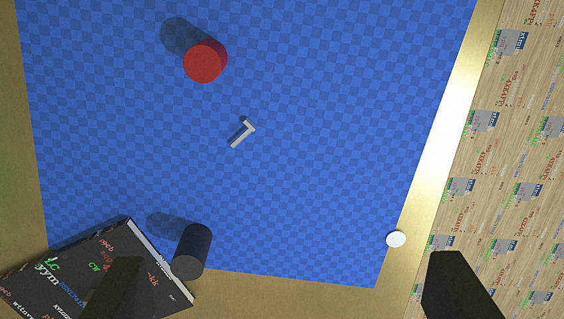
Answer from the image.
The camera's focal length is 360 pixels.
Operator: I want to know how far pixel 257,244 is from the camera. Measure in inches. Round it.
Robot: About 18 inches from the camera.
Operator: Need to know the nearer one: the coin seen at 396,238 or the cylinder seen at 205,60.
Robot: That's the cylinder.
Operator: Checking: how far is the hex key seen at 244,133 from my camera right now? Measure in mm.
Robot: That's 384 millimeters.
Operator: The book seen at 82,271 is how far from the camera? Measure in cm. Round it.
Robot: That's 45 centimeters.
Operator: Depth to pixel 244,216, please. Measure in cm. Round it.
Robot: 44 centimeters or so.
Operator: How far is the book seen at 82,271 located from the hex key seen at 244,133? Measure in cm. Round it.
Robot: approx 28 centimeters
